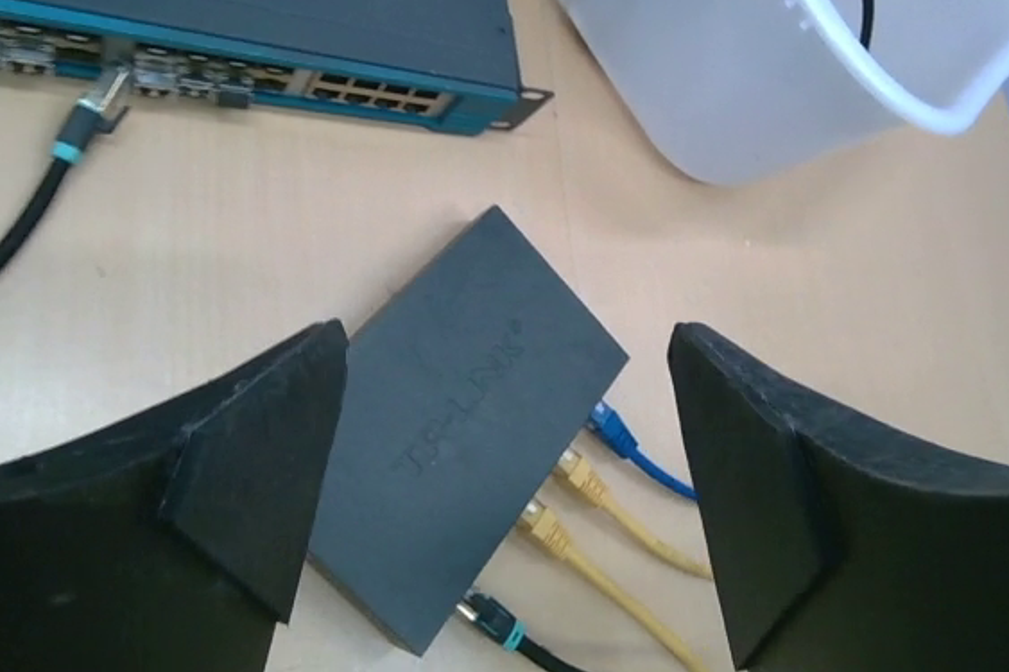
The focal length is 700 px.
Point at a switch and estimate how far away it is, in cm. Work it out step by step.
Location: (459, 429)
Edge pixels: (328, 578), (549, 265)
Size in the image = sqrt((549 - 328)**2 + (578 - 265)**2) = 383 px
Real size ~ 15.7 cm
Distance from the camera = focal length * real size / size in the image = 700 * 15.7 / 383 = 28.7 cm
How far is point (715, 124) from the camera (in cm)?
37.4
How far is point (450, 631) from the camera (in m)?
0.280
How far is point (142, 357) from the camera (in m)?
0.251
